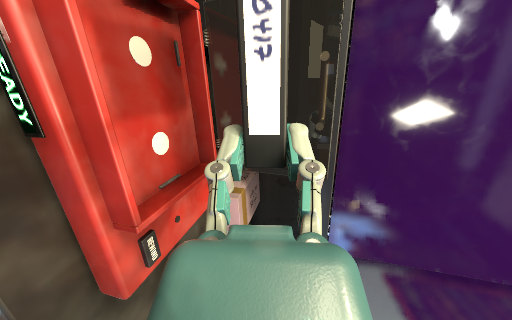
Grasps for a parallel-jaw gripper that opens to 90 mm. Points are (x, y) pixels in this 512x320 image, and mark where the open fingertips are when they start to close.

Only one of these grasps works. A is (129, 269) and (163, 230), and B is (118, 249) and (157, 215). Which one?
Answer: A

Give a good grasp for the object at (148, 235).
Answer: [[133, 263], [161, 235]]

